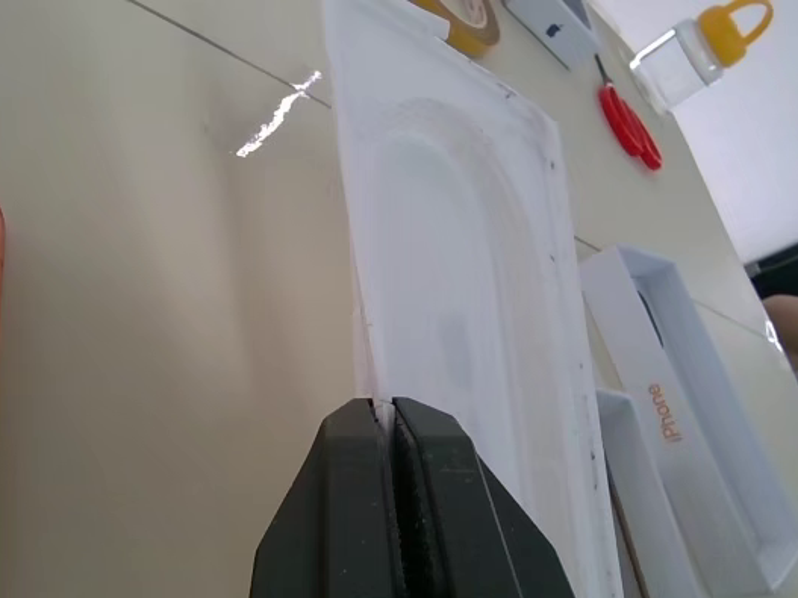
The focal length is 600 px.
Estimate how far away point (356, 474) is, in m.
0.070
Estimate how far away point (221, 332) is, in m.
0.150
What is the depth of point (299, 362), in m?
0.163
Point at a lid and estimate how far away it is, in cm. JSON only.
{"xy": [716, 23], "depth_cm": 60.0}
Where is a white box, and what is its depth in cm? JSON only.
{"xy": [741, 529], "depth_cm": 27.5}
